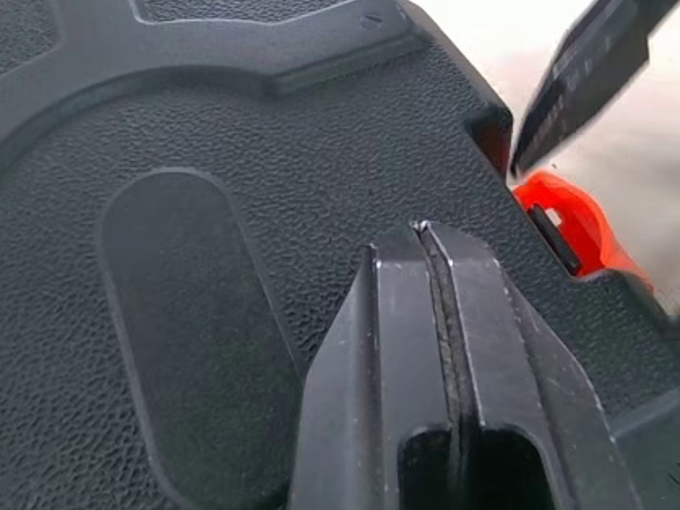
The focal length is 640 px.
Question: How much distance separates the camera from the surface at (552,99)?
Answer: 161mm.

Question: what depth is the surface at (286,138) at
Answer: 121mm.

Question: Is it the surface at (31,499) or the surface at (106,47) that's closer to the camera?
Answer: The surface at (31,499).

